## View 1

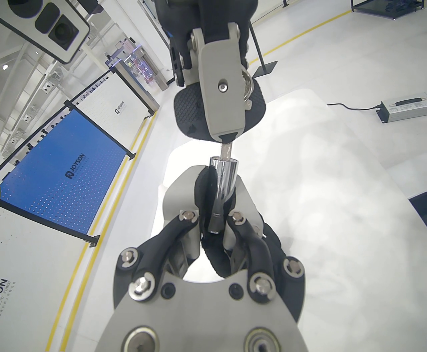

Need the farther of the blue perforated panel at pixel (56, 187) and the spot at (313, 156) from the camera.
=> The blue perforated panel at pixel (56, 187)
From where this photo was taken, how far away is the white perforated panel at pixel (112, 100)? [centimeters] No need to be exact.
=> About 285 cm
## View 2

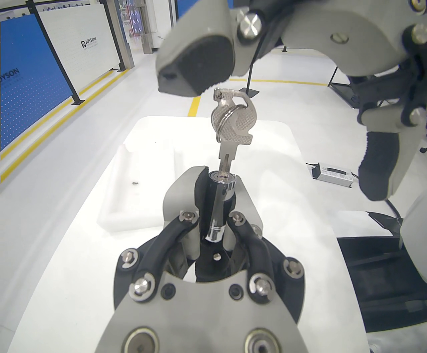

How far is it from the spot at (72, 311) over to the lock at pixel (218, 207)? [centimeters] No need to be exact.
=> About 35 cm
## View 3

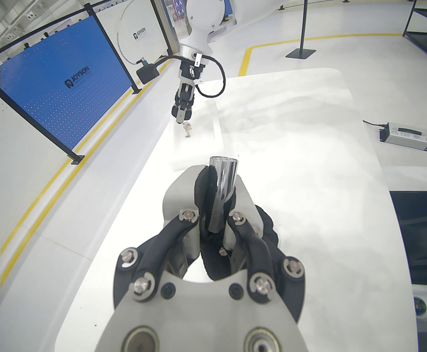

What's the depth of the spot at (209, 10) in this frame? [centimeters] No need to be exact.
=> About 29 cm
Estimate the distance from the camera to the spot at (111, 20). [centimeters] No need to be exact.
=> About 205 cm
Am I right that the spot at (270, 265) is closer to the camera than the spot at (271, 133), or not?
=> Yes
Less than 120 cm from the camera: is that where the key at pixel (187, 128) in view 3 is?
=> Yes
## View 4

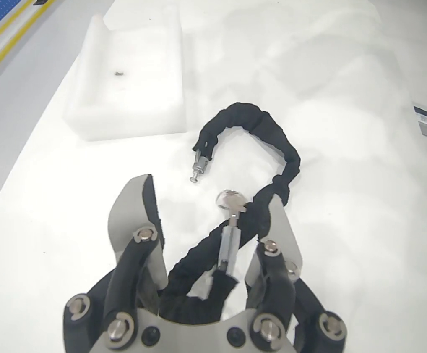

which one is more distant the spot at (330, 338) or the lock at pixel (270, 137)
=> The lock at pixel (270, 137)
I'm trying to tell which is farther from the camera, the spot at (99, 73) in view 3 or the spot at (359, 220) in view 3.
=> The spot at (99, 73) in view 3
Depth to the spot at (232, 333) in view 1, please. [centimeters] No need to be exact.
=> About 5 cm
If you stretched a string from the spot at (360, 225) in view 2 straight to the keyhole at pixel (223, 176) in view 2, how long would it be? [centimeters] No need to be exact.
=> About 85 cm
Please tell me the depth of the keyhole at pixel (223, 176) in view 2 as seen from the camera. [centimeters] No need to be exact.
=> About 10 cm
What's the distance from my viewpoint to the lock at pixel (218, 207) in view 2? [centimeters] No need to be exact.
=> About 10 cm
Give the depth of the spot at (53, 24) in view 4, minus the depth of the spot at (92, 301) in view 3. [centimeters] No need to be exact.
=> 133 cm
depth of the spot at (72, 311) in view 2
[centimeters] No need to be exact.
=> About 25 cm
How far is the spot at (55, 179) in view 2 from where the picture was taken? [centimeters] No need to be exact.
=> About 129 cm
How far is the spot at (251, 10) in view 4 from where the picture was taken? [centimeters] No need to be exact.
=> About 44 cm
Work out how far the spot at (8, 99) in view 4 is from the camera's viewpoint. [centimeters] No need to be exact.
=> About 122 cm
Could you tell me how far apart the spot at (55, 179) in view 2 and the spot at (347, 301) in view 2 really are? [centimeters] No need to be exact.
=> About 184 cm
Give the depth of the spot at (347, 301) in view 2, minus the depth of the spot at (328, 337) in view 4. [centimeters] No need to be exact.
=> 19 cm
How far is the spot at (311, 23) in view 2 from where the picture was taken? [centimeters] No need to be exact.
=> About 7 cm
